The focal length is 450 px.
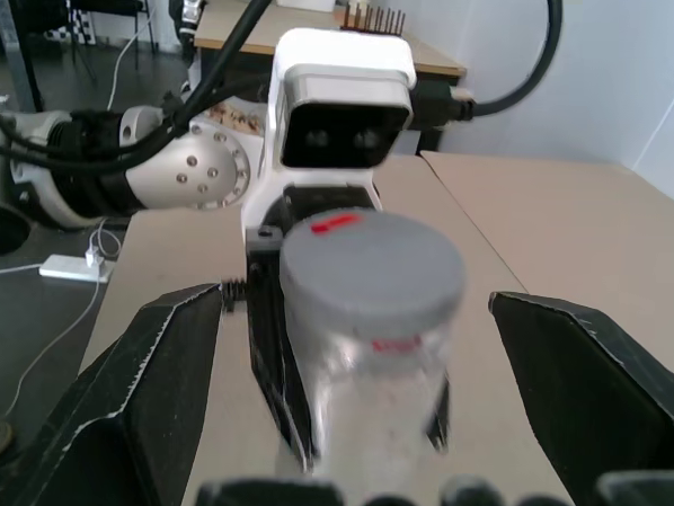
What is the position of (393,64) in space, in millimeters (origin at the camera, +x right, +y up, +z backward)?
(18, 59, -139)

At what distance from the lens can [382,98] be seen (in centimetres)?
13.9

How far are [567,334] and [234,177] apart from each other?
195mm

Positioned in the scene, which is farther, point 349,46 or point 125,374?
point 349,46

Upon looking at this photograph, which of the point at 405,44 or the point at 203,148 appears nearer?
the point at 405,44

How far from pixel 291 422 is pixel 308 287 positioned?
4.3 cm

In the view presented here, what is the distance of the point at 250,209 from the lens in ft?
0.63

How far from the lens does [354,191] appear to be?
0.18m

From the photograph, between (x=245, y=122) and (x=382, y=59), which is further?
(x=245, y=122)

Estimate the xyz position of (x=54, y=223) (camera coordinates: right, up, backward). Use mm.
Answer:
(-164, 17, -252)

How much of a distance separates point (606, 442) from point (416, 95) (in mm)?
121

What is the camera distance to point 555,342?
8.0 cm

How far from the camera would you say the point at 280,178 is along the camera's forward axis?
0.18 metres

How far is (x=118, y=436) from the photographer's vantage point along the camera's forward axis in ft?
0.19

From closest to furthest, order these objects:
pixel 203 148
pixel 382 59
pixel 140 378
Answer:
1. pixel 140 378
2. pixel 382 59
3. pixel 203 148

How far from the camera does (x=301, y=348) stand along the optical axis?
0.11 m

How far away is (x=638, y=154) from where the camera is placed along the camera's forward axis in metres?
0.78

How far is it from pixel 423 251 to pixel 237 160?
14.8 cm

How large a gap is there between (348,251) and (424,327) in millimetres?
26

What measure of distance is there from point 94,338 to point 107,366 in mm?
292

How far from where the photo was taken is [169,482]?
6.7 centimetres

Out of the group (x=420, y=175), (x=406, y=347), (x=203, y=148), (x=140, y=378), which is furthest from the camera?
(x=420, y=175)

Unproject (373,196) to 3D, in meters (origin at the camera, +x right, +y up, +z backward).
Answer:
(0.014, 0.022, -0.177)
